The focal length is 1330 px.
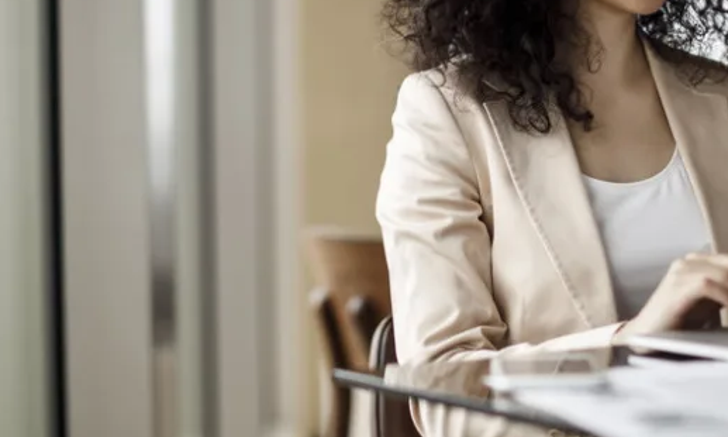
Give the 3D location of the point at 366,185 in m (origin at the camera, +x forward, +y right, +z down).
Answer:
(4.99, 0.01, -0.12)

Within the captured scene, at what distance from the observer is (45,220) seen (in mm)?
2249

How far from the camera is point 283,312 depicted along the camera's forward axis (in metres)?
4.93

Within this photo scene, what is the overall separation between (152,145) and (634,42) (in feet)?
3.10

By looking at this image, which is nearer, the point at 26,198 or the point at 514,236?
the point at 514,236

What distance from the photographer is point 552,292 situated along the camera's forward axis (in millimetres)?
1489

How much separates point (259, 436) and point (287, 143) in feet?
5.29

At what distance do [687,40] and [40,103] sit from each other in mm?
1056

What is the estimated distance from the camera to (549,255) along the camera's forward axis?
150 cm

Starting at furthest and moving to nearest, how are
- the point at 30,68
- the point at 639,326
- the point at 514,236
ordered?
the point at 30,68 > the point at 514,236 > the point at 639,326

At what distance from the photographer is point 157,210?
2.36 meters

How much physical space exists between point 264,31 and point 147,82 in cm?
196

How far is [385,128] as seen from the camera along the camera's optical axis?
5027 millimetres

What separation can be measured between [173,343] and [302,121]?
265cm

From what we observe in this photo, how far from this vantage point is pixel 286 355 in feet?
16.4

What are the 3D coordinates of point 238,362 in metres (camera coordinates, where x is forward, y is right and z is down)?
(3.64, -0.34, 0.39)

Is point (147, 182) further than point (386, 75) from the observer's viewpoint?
No

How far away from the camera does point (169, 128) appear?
2.52 metres

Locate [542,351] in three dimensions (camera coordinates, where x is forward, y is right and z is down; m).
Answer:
(1.30, 0.17, 0.13)

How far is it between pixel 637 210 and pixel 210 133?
213 centimetres

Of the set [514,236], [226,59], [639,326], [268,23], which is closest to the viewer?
[639,326]

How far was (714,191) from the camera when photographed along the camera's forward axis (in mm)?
1620

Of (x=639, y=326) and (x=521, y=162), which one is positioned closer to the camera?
(x=639, y=326)
